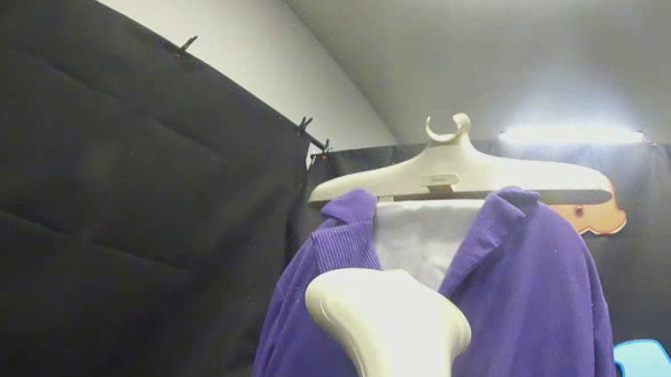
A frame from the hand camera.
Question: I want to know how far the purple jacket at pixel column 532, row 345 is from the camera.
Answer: 25.0cm

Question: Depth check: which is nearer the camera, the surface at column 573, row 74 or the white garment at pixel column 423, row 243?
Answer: the white garment at pixel column 423, row 243

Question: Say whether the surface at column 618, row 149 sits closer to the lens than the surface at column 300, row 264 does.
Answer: no

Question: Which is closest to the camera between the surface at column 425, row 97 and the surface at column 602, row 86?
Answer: the surface at column 602, row 86

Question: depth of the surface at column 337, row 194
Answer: 50.1cm

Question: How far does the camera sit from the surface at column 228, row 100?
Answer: 114.0cm

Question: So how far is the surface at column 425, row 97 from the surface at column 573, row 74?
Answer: 122.1cm

